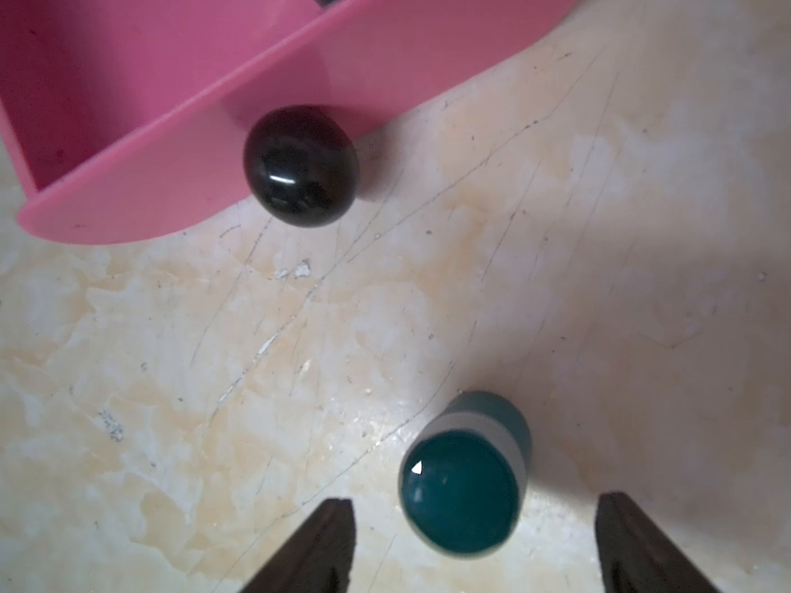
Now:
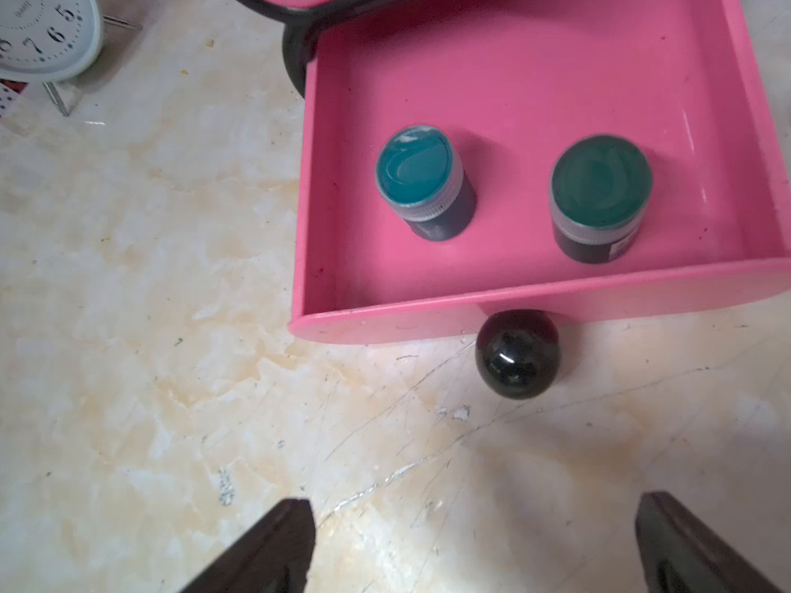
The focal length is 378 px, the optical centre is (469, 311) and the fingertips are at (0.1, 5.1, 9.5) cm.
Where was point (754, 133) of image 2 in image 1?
out of view
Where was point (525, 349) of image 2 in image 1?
[301, 160]
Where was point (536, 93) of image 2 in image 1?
out of view
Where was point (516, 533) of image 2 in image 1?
[385, 364]
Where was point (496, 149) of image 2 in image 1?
out of view
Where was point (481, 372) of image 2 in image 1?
[268, 208]
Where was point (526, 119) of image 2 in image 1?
out of view
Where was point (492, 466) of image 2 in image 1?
[347, 310]
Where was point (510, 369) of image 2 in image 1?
[297, 193]
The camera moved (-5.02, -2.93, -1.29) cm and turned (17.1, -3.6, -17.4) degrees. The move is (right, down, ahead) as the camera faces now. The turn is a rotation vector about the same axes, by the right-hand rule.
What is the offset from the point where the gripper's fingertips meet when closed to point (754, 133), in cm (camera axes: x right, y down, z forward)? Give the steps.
Same point in image 1: out of view, so can't triangulate
Estimated depth ≈ 12.2 cm
Right of the camera ≈ 9.2 cm
Down from the camera ≈ -5.4 cm
Offset = (right, down, depth) - fingertips = (9.2, -5.4, 12.2) - (0.1, 5.1, 9.5) = (9.1, -10.5, 2.7) cm
Would the fingertips close on that exact spot? no
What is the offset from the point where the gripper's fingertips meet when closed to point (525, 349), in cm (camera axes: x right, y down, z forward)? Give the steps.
Same point in image 1: (301, 160)
Lens distortion: small
Corrected for the turn = (301, 160) rotated by (-17.1, 3.6, 17.4) degrees = (372, 246)
Disparity in x = 372 - 525 = -153 px
Pixels from centre = 372 - 469 = -97 px
Depth = (focal length · move right - pixels from centre · move ahead) / disparity = (378 · (-5.02) - (-97) · (-1.29)) / (-153) = (-1897.56 - 125.13) / (-153) = -2022.69 / (-153) = 13.2 cm
Right of the camera = (x - centre x) · depth / focal length = (525 - 469) · 13.2 / 378 = 2.0 cm
Down from the camera = (y - centre y) · depth / focal length = (349 - 311) · 13.2 / 378 = 1.3 cm
Offset = (right, down, depth) - fingertips = (2.0, 1.3, 13.2) - (0.1, 5.1, 9.5) = (1.9, -3.8, 3.7) cm
Would the fingertips close on that exact spot? no
